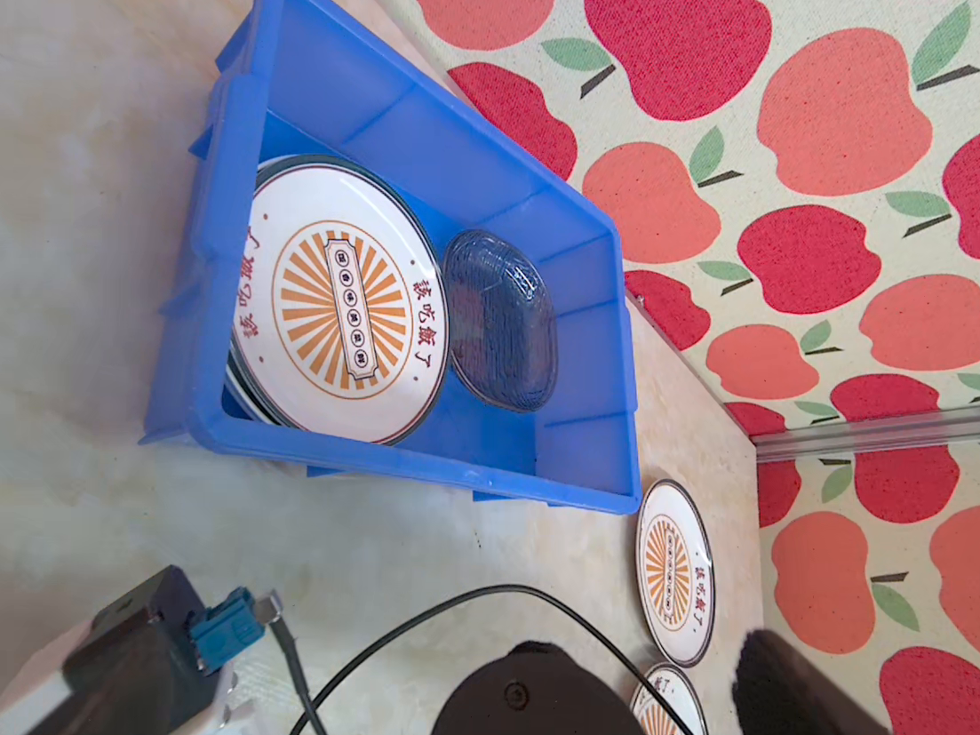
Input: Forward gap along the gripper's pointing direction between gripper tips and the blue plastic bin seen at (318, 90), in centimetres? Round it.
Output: Roughly 35 centimetres ahead of the tips.
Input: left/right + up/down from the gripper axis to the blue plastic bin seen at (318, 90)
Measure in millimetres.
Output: The alignment correction needed for the blue plastic bin seen at (318, 90) in the end effector's frame is 86 millimetres left and 37 millimetres up.
